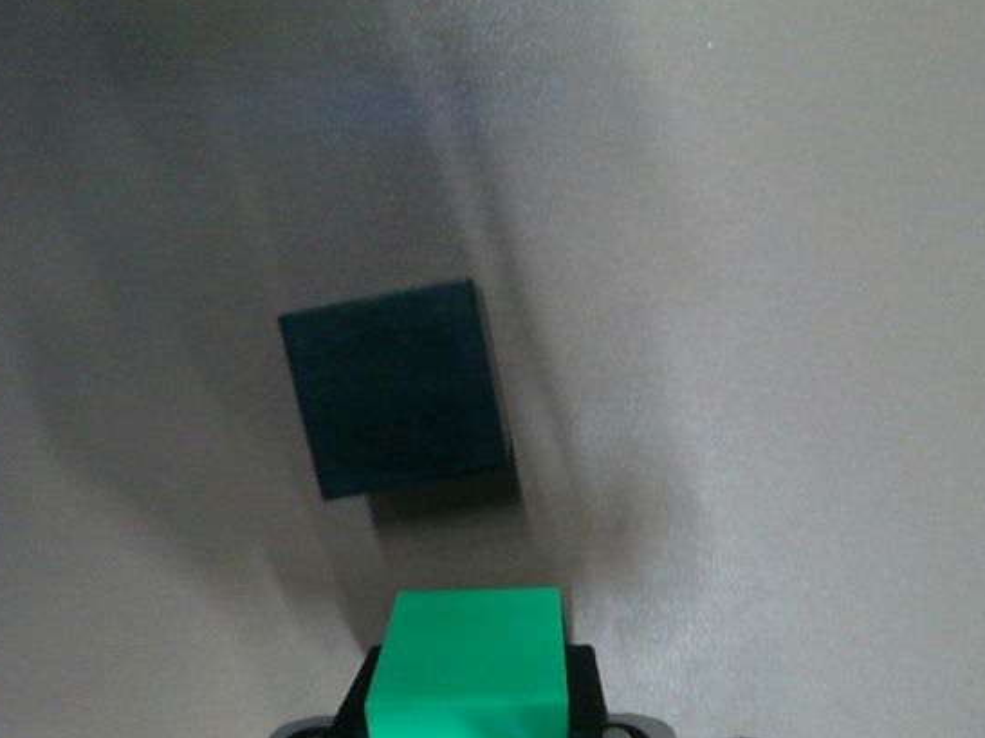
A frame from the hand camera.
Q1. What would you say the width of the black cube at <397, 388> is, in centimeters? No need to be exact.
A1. I'd put it at 3 centimeters.

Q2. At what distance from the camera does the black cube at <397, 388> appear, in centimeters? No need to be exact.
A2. I'd estimate 11 centimeters.

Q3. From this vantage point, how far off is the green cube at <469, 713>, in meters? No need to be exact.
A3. 0.12 meters from the camera.

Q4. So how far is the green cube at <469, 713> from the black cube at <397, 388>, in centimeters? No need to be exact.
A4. Around 6 centimeters.

